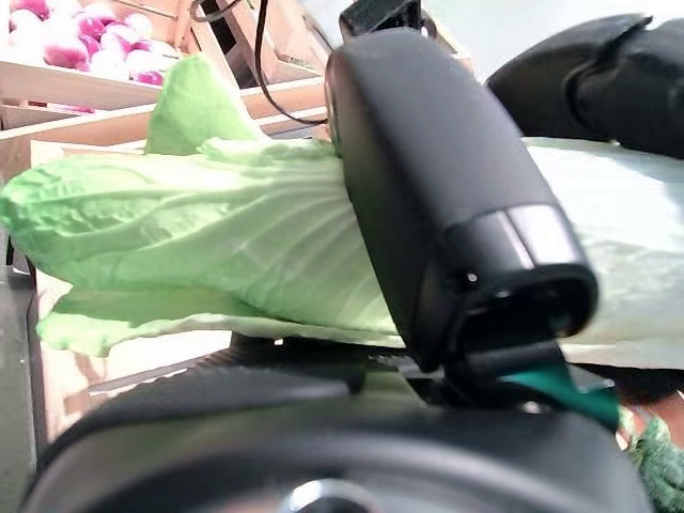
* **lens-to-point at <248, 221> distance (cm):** 8.1
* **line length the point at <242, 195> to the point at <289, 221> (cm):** 1.2
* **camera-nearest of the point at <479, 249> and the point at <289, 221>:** point at <479, 249>
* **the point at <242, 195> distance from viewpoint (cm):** 8.1
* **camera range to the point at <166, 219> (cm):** 7.9
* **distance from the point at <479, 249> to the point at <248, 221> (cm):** 4.7
